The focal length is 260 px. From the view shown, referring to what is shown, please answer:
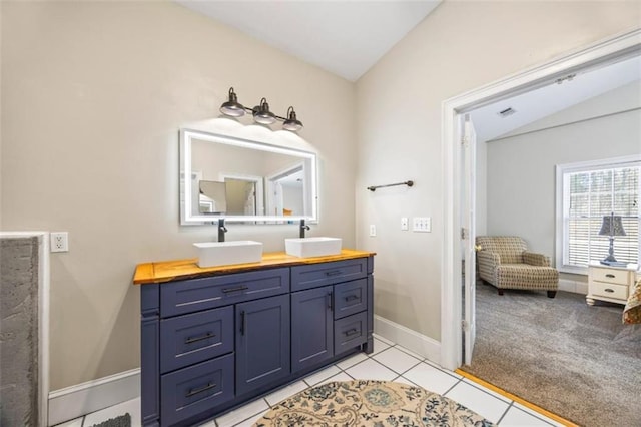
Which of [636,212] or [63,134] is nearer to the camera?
[63,134]

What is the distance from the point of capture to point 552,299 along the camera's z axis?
3.64 meters

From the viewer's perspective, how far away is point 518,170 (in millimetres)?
4617

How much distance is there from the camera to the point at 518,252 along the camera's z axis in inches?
170

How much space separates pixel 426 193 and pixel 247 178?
1502 millimetres

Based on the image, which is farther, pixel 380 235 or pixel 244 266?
pixel 380 235

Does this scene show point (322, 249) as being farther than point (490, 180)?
No

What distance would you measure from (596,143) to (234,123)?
517 centimetres

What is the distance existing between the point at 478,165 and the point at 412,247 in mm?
3692

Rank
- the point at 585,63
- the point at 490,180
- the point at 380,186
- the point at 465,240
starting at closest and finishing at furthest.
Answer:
the point at 585,63
the point at 465,240
the point at 380,186
the point at 490,180

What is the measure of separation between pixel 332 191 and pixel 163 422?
2076 millimetres

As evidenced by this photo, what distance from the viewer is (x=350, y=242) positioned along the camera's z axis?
2.79m

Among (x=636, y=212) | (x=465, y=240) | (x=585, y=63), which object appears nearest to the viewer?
(x=585, y=63)

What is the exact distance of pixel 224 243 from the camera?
1.86 metres

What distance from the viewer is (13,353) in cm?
125

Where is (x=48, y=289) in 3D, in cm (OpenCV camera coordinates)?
(-152, 42, 144)

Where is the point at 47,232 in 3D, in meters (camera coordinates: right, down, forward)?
(-1.53, 0.10, 1.44)

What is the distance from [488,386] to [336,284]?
4.13ft

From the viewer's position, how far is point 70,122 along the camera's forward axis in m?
1.50

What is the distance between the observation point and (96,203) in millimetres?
1566

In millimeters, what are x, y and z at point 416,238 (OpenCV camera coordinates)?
(835, 214, 2248)

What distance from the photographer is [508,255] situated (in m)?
4.33

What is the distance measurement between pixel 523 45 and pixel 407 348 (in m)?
2.42
